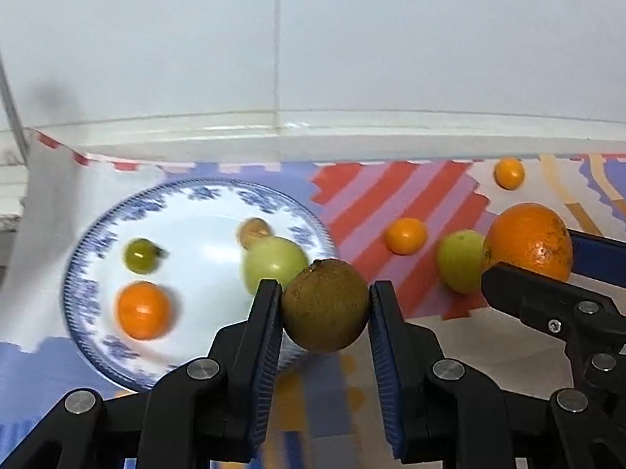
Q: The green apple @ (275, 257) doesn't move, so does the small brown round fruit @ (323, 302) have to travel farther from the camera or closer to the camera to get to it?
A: farther
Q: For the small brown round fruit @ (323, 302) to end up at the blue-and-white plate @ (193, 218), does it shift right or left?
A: left
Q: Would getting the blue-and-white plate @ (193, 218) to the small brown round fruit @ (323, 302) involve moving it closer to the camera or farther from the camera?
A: closer
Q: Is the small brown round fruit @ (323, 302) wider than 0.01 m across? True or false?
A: true
